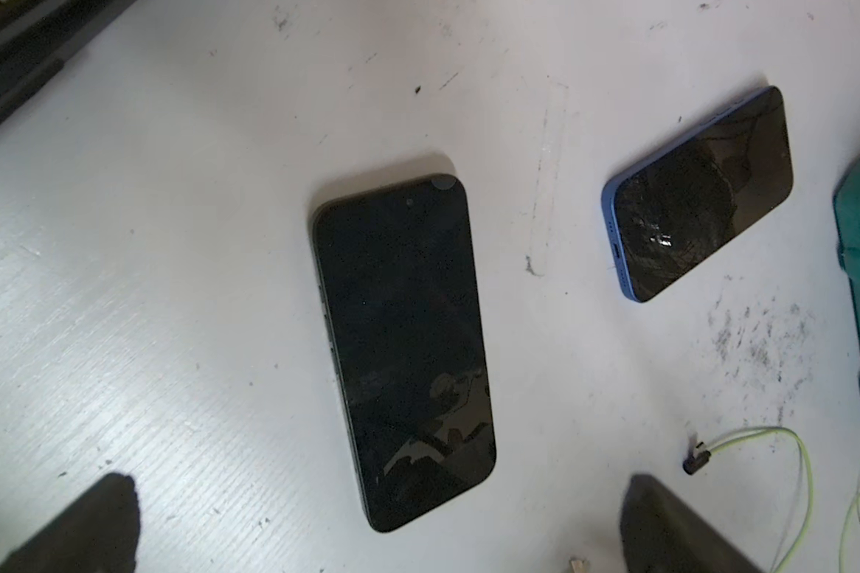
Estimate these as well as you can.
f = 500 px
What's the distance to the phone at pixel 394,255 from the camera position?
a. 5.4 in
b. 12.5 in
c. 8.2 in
c
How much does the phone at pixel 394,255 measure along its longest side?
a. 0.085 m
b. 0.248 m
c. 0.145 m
c
